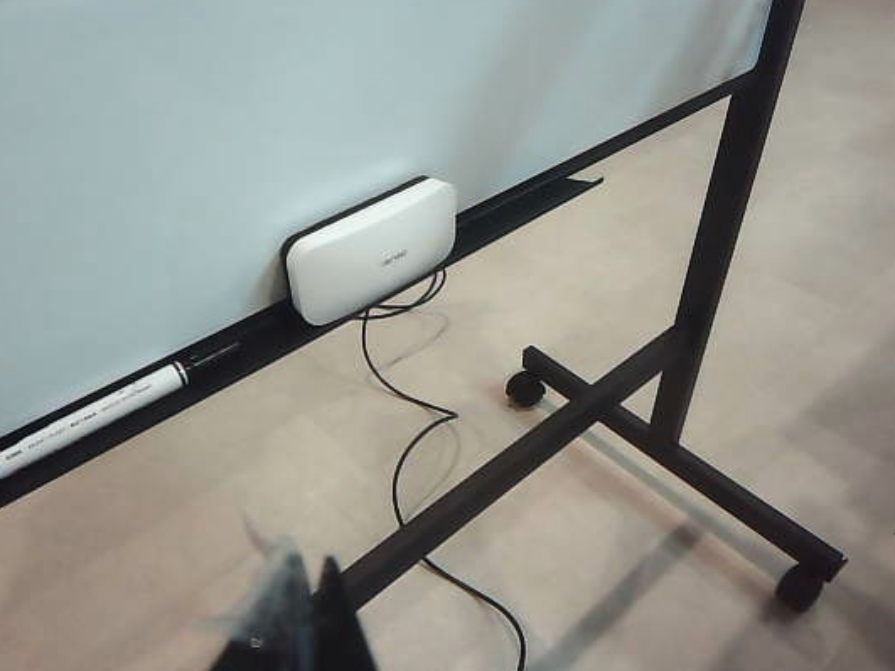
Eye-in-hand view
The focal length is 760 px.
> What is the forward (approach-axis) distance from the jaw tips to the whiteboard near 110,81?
29.0 cm
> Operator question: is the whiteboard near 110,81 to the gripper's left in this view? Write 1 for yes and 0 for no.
1
